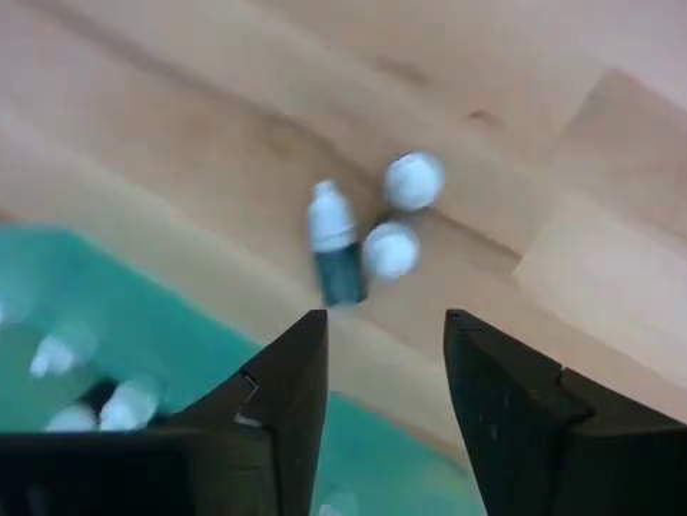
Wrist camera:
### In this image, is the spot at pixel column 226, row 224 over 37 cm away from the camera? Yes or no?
no

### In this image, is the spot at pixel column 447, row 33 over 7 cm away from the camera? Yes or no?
yes

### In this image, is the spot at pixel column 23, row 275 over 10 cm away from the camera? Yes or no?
yes

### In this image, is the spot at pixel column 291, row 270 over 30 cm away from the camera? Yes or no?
no

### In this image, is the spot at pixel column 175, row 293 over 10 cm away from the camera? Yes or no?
yes

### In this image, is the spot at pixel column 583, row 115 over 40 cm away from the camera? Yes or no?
no

